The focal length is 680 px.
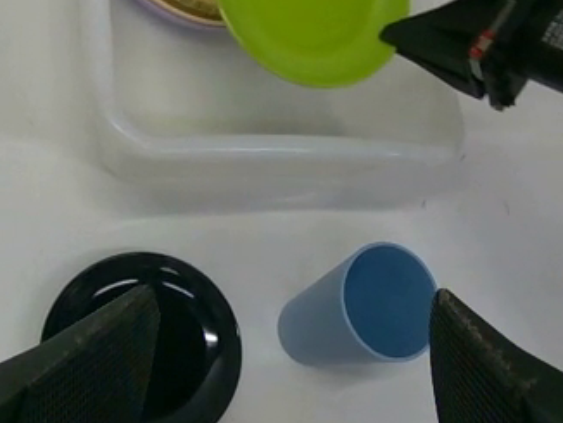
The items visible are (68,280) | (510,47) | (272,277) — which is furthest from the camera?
(272,277)

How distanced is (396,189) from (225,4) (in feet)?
0.97

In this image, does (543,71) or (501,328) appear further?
(501,328)

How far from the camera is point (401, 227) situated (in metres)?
0.67

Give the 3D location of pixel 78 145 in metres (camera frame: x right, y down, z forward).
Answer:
(-0.161, -0.052, 0.548)

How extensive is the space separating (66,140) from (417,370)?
368mm

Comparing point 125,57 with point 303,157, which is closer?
point 303,157

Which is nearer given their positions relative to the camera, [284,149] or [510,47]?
[510,47]

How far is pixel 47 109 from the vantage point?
54.6cm

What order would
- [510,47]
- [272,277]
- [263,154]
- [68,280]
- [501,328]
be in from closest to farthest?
1. [510,47]
2. [263,154]
3. [68,280]
4. [272,277]
5. [501,328]

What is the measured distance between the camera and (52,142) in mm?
540

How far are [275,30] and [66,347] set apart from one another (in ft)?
1.33

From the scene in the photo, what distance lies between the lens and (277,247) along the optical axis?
1.971 ft

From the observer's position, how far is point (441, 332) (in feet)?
0.43

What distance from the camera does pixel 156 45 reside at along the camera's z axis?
23.87 inches

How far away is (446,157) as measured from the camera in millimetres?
555

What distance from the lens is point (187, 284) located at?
0.53 metres

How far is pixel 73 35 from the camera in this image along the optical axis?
0.58 metres

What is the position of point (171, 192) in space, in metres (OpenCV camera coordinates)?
(-0.091, -0.016, 0.572)

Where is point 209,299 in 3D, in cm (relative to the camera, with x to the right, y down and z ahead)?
(-5.6, 7.0, 53.8)

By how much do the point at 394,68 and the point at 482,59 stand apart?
0.20 m

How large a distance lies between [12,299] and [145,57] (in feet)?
0.77

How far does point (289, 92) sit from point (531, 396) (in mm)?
590
